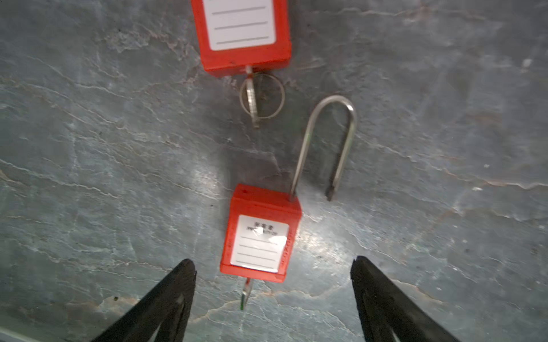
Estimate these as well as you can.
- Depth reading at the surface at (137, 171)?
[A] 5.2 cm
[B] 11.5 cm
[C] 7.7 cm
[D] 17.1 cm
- B
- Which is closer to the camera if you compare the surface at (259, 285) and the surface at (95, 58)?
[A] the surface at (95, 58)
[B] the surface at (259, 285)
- A
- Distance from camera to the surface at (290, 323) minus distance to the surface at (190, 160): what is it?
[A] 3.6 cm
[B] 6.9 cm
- A
